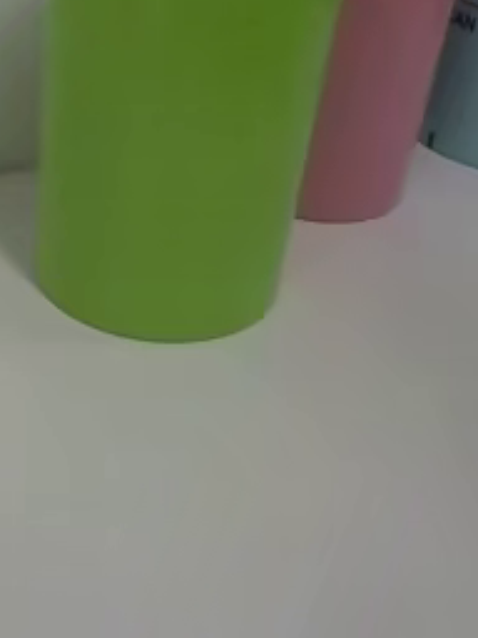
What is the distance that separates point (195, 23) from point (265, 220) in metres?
0.12

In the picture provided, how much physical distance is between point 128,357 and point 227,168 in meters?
0.11

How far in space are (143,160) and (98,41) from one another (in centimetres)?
6.0

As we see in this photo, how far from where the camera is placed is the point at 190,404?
480mm

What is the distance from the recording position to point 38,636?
367 mm

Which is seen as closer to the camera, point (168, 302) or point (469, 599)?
point (469, 599)

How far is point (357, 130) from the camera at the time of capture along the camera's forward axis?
2.000 ft

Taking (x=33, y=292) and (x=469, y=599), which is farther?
(x=33, y=292)

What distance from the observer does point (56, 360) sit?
0.49m

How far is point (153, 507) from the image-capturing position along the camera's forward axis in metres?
0.42

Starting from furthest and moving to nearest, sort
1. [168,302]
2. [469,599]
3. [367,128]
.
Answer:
[367,128]
[168,302]
[469,599]

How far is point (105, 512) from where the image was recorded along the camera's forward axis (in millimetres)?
418

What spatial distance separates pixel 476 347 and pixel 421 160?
0.25 meters

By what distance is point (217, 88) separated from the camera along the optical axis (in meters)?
0.44

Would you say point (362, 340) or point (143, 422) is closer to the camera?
point (143, 422)

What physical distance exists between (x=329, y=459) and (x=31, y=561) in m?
0.14

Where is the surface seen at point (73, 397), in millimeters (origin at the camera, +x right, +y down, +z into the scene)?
(-78, 36, 473)

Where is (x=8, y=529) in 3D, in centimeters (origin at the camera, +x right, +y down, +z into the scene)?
(-9.1, 8.2, 40.2)

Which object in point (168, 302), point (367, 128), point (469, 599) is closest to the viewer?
point (469, 599)

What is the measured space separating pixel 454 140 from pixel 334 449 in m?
0.37

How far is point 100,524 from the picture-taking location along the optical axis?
0.41 m

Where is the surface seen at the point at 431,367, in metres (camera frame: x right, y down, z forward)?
(0.103, 0.024, 0.534)

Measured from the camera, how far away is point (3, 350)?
19.43 inches
